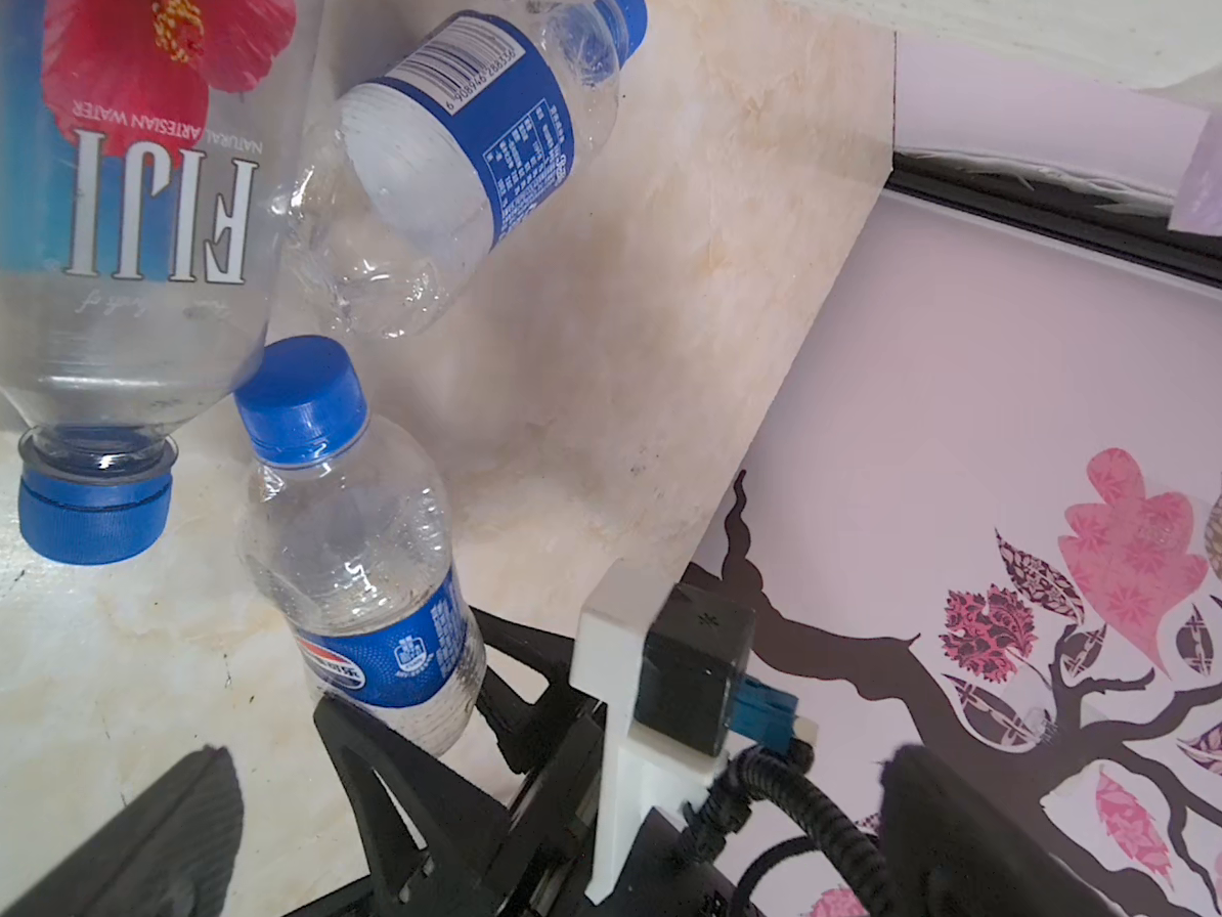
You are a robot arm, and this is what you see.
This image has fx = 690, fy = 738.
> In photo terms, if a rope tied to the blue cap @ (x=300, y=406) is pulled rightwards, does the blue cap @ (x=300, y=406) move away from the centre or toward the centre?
toward the centre
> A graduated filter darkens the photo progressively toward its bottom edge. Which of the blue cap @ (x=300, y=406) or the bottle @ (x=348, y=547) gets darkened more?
the bottle
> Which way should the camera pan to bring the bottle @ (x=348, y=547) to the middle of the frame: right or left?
left
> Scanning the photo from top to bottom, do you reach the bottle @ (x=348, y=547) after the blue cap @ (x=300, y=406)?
yes
